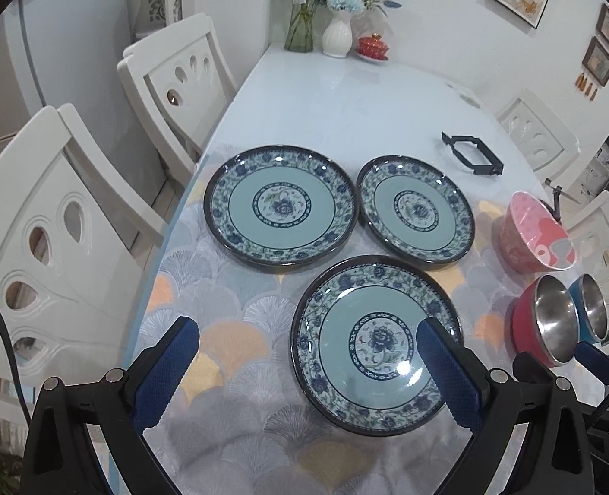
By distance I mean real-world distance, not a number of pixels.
The distance separating pixel (301, 469) and pixel (247, 312) is roughly 155 mm.
Looking at pixel (247, 312) and pixel (272, 134), the camera sits closer to pixel (247, 312).
Of pixel (116, 106) and pixel (301, 469), the more distant from the viewpoint is pixel (116, 106).
The direct distance between pixel (430, 53) and pixel (272, 134) works out to 778 mm.
